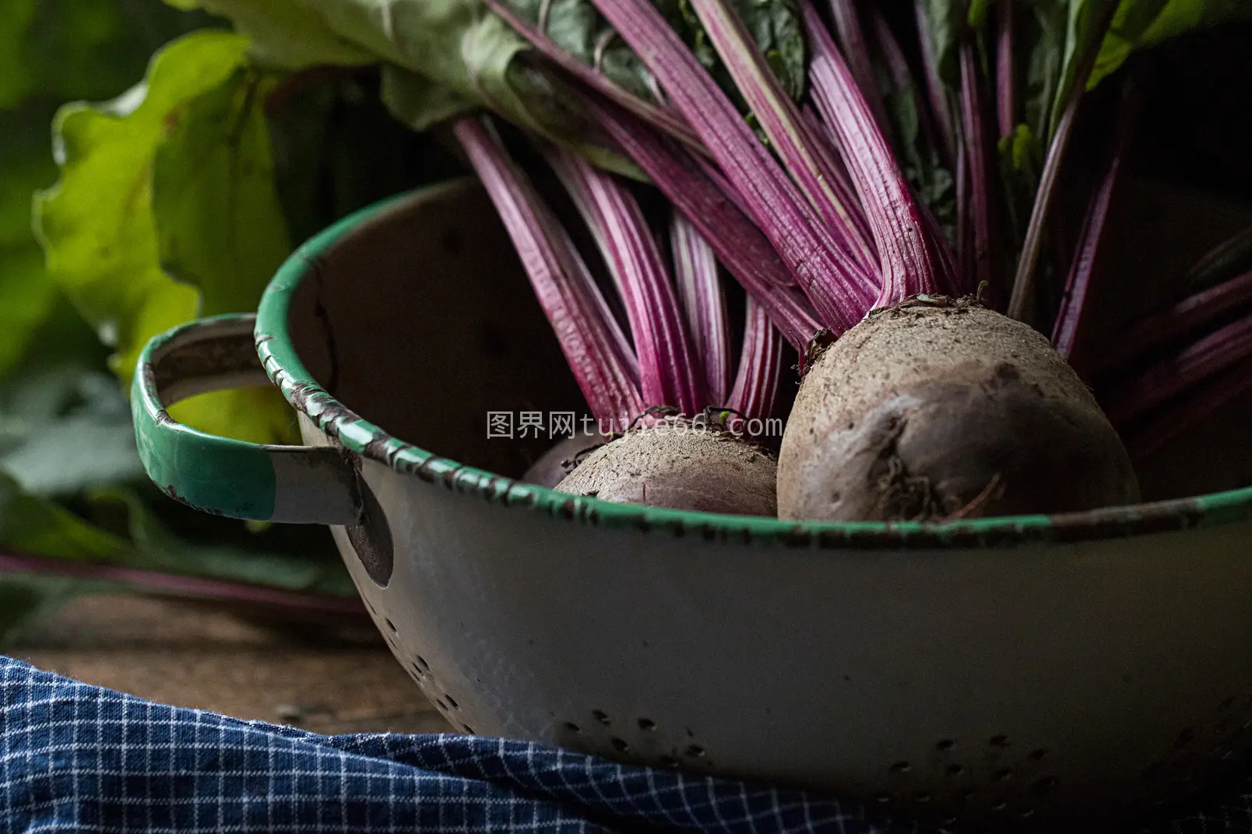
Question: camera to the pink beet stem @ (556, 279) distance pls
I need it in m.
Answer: Approximately 0.513 m

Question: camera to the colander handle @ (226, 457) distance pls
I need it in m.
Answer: Approximately 0.408 m

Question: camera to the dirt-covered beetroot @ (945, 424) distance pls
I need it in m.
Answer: Approximately 0.391 m

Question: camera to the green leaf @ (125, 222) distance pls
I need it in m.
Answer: Approximately 0.592 m

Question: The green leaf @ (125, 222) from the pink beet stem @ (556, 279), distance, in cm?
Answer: Approximately 15.9 cm

